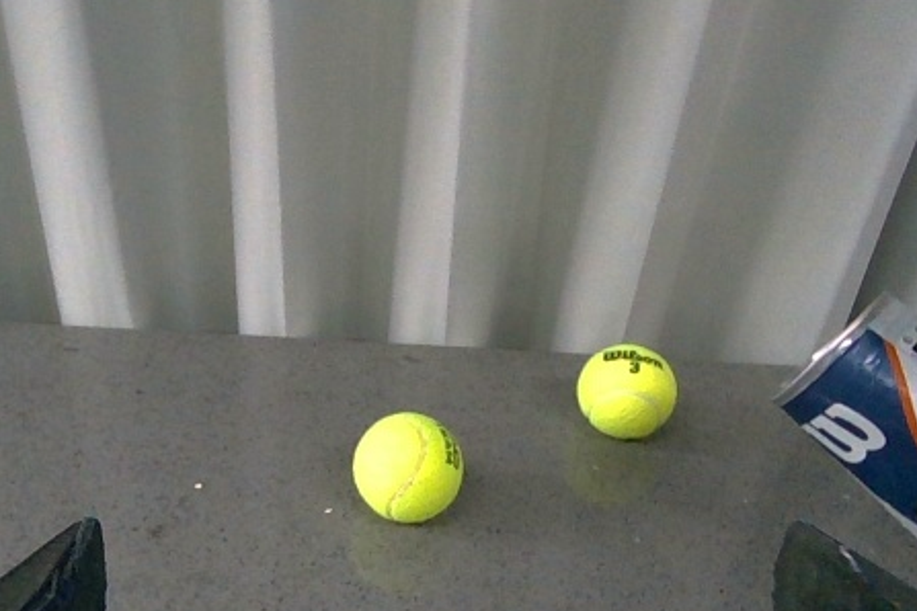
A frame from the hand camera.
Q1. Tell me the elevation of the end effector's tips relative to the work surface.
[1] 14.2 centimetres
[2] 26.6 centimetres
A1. [2]

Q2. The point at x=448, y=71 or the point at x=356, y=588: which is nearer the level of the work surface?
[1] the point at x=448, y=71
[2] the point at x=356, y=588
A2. [2]

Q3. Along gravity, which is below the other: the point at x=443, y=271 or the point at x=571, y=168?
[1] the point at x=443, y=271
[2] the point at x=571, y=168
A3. [1]

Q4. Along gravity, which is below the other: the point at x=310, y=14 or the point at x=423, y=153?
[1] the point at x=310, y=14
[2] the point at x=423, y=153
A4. [2]

